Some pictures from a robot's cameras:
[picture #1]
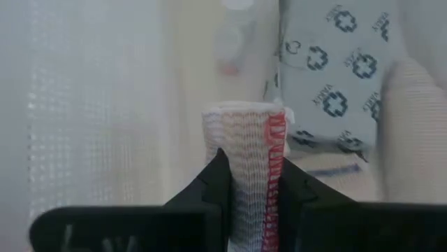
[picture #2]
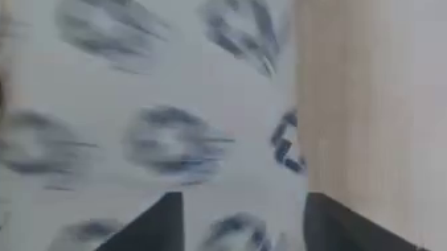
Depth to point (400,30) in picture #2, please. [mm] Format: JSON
{"result_mm": 269}
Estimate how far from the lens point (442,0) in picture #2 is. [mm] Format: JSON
{"result_mm": 279}
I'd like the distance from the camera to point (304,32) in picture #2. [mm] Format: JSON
{"result_mm": 256}
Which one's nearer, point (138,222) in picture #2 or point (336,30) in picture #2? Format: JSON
{"result": "point (138,222) in picture #2"}
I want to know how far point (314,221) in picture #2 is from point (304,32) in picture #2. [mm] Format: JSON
{"result_mm": 175}
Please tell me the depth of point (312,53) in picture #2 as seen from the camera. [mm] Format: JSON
{"result_mm": 255}
